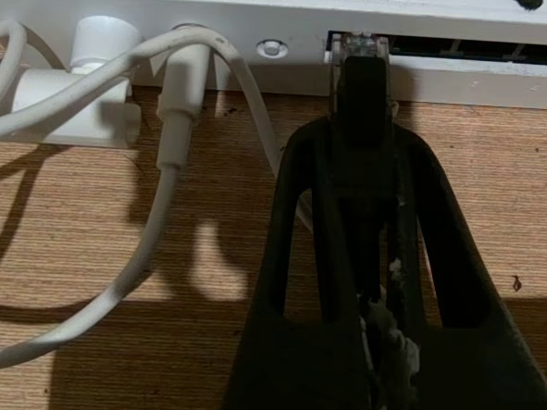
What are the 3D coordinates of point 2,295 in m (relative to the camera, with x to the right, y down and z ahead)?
(-0.056, 0.018, 0.126)

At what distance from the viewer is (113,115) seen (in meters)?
0.109

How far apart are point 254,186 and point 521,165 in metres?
0.063

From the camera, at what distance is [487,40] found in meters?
0.114

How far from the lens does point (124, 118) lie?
0.372 ft

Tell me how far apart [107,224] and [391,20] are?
0.073 m

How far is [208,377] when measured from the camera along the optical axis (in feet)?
0.393

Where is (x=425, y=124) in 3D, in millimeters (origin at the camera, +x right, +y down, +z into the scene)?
(36, -19, 141)

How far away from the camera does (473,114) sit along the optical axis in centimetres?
14.2

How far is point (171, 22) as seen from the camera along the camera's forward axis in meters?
0.115

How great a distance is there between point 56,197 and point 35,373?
0.037 m

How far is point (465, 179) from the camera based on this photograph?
137 mm

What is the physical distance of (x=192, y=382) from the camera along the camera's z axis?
0.119m

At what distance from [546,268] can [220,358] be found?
2.87 inches
